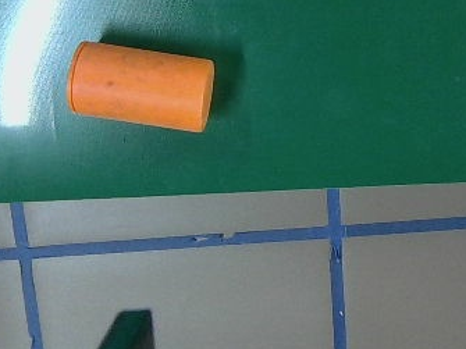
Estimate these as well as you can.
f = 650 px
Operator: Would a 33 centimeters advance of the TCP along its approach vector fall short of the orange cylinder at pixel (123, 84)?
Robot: no
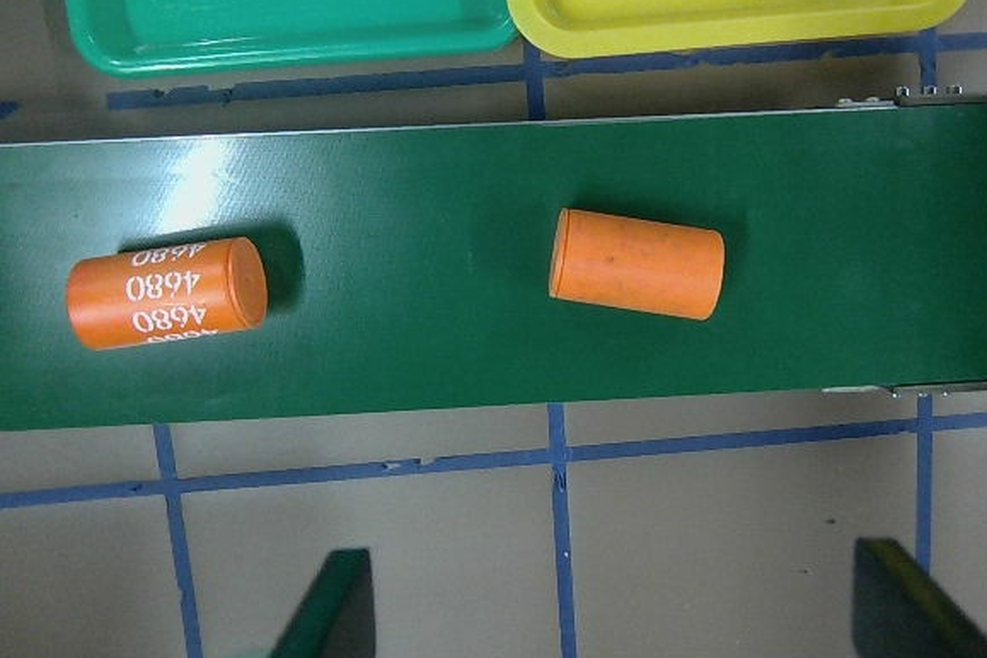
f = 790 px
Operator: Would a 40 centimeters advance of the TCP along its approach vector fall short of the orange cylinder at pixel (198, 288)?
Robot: no
